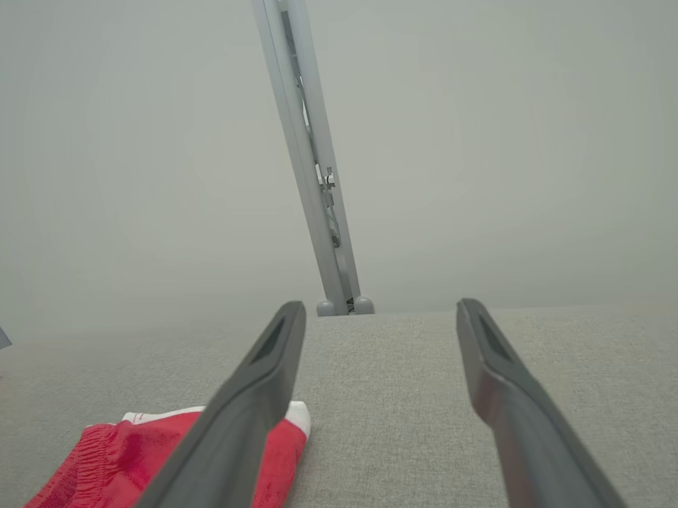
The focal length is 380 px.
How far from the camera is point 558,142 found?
0.555 metres

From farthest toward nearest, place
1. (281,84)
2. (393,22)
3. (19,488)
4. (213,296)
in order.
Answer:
(213,296) → (281,84) → (393,22) → (19,488)

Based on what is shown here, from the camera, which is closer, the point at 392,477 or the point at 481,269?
the point at 392,477

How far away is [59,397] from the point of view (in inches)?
15.84

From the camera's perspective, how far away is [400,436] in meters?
0.261

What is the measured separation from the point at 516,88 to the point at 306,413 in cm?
53.6

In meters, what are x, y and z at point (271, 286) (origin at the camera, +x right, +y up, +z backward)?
(-0.140, -0.070, -0.799)

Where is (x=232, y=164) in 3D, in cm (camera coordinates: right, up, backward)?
(-19.1, 15.9, -70.8)

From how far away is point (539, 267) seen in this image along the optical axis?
0.639 metres

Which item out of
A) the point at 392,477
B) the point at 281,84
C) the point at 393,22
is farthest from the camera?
the point at 281,84

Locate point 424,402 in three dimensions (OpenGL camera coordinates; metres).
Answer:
(0.067, -0.119, -0.287)

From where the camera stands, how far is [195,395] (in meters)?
0.355

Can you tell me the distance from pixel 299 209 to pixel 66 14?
0.493 m

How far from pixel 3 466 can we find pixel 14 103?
727mm

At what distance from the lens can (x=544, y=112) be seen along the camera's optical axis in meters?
0.545

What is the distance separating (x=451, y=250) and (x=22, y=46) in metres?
0.844

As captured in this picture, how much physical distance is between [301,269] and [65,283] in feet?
1.977

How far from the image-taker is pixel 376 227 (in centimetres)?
69.6

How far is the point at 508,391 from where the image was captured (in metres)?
0.071

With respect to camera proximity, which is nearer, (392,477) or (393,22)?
(392,477)

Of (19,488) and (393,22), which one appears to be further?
(393,22)

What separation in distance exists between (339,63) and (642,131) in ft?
1.534

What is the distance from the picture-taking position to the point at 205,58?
0.644 m
